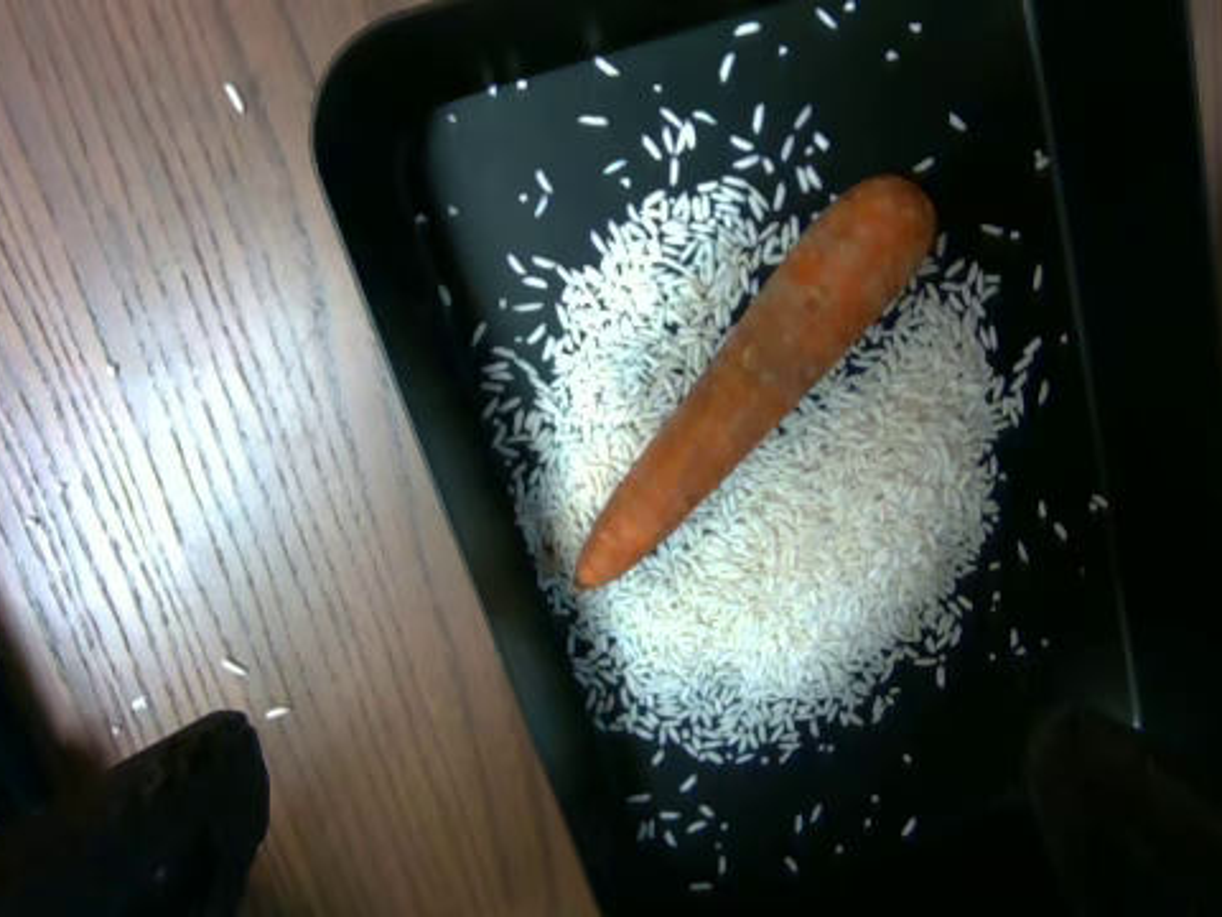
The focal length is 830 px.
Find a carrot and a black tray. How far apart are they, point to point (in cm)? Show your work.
Carrot: at (854, 258), depth: about 19.3 cm
Black tray: at (1131, 594), depth: about 25.2 cm
Gap across the image: about 13.4 cm
Depth gap = 25.2 - 19.3 = 5.9 cm
Total distance = sqrt(gap across the image^2 + depth gap^2) = sqrt(13.4^2 + 5.9^2) = 14.6 cm
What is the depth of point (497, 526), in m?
0.222
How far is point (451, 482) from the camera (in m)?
0.201
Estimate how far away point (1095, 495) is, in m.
0.245
